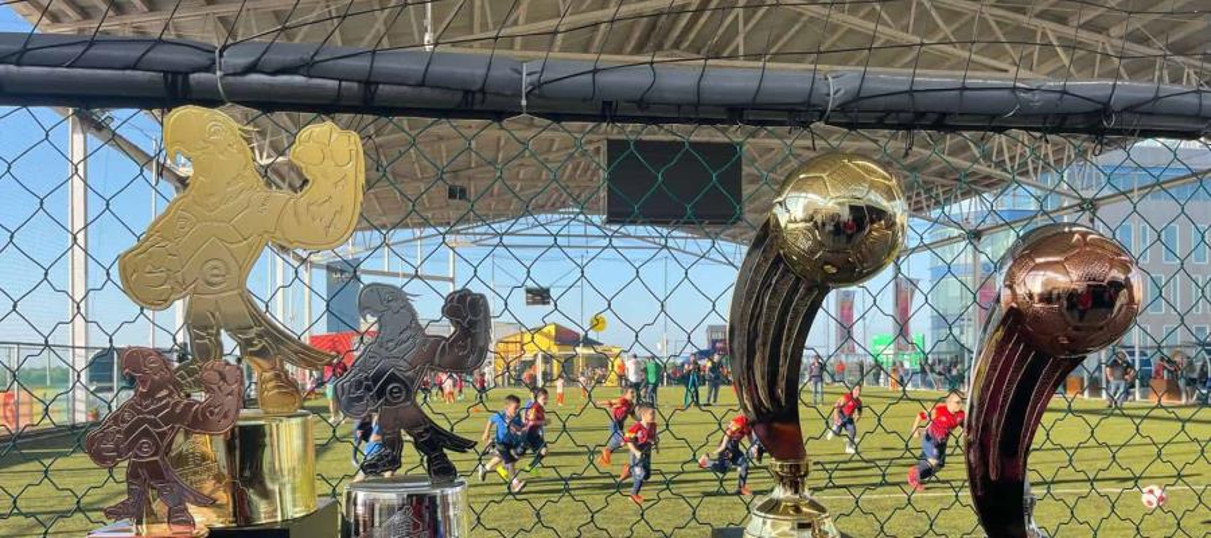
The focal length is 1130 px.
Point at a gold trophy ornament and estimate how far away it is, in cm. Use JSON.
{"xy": [237, 241], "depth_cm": 75.2}
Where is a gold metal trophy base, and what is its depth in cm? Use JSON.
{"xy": [252, 470], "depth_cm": 73.8}
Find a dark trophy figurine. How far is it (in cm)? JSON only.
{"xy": [408, 366], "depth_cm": 75.2}
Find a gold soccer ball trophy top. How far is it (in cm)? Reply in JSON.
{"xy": [838, 219], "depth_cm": 70.8}
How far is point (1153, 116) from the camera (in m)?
0.985
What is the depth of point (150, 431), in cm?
70.9
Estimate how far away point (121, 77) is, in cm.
83.8
